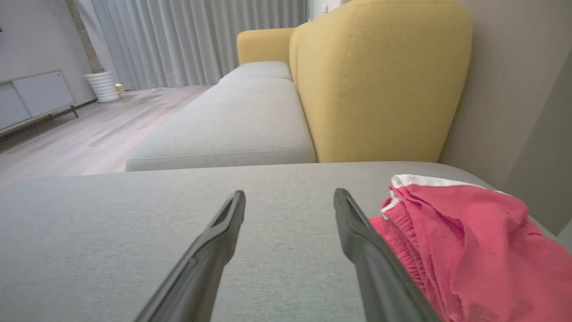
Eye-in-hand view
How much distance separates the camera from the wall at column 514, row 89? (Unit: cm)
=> 38.8
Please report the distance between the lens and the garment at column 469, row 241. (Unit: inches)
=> 6.5
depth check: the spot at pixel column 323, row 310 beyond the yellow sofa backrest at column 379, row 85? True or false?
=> False.
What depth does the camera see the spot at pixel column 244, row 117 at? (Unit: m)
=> 0.750
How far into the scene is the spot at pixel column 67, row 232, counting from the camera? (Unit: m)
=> 0.305
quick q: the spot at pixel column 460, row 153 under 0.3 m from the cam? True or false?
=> False.
